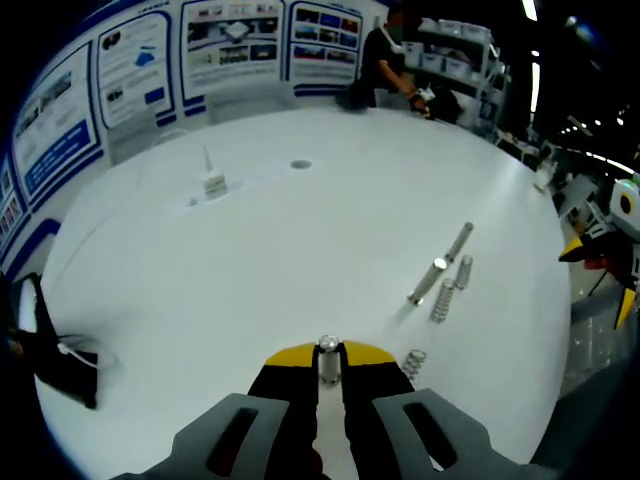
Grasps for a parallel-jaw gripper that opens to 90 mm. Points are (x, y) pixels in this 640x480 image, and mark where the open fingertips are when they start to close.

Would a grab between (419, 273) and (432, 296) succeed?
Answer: Yes

